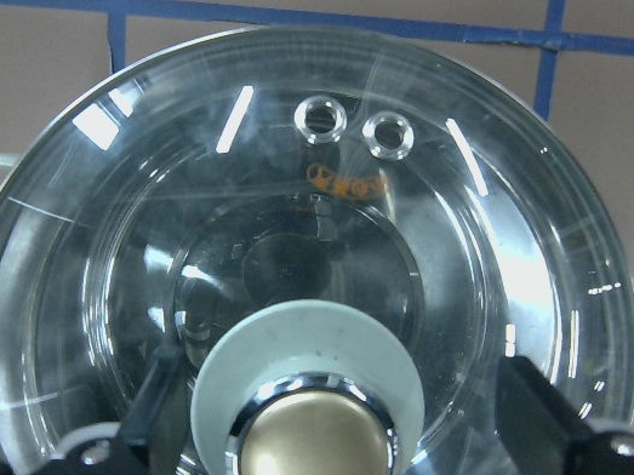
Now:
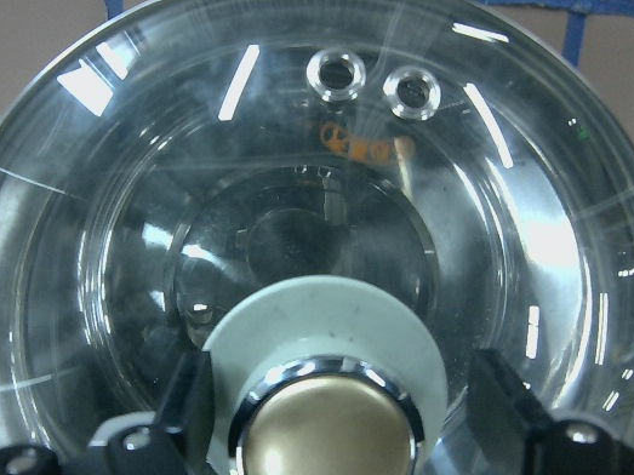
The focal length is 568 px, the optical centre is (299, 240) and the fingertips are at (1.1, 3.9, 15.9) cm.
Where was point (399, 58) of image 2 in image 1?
[379, 102]
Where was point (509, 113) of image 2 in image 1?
[479, 149]
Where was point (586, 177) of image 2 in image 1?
[550, 206]
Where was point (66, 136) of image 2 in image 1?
[78, 173]
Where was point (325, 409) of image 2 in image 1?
[312, 421]
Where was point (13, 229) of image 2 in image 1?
[27, 258]
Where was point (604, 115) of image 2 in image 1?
[561, 151]
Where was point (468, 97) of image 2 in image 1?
[443, 133]
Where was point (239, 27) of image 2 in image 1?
[235, 75]
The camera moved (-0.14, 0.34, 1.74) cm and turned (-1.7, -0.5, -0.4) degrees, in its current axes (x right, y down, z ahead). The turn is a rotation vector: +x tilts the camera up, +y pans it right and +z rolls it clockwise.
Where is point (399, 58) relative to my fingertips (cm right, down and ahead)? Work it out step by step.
In image 1: (379, 102)
Lens distortion: small
Corrected for the turn = (379, 102) rotated by (1.7, 0.5, 0.4) degrees = (386, 84)
Parallax in y = 84 - 58 = 26 px
Pixels from centre = 84 - 240 = -156 px
Depth = (focal length * move down - pixels from centre * move ahead) / parallax = (568 * 0.34 - (-156) * 1.74) / 26 = (193.12 - (-271.44)) / 26 = 464.56 / 26 = 17.9 cm
Right of the camera = (x - centre x) * depth / focal length = (399 - 299) * 17.9 / 568 = 3.2 cm
Down from the camera = (y - centre y) * depth / focal length = (58 - 240) * 17.9 / 568 = -5.7 cm
From the fingertips = (right, down, depth) - fingertips = (3.2, -5.7, 17.9) - (1.1, 3.9, 15.9) = (2.1, -9.6, 2.0) cm
Between the fingers? no
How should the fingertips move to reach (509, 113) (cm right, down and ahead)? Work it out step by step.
In image 1: (479, 149)
Lens distortion: small
Corrected for the turn = (479, 149) rotated by (1.7, 0.5, 0.4) degrees = (486, 133)
Parallax in x = 486 - 509 = -23 px
Pixels from centre = 486 - 299 = 187 px
Depth = (focal length * move right - pixels from centre * move ahead) / parallax = (568 * (-0.14) - 187 * 1.74) / (-23) = (-79.52 - 325.38) / (-23) = -404.9 / (-23) = 17.6 cm
Right of the camera = (x - centre x) * depth / focal length = (509 - 299) * 17.6 / 568 = 6.5 cm
Down from the camera = (y - centre y) * depth / focal length = (113 - 240) * 17.6 / 568 = -3.9 cm
From the fingertips = (right, down, depth) - fingertips = (6.5, -3.9, 17.6) - (1.1, 3.9, 15.9) = (5.4, -7.8, 1.7) cm
Between the fingers? no
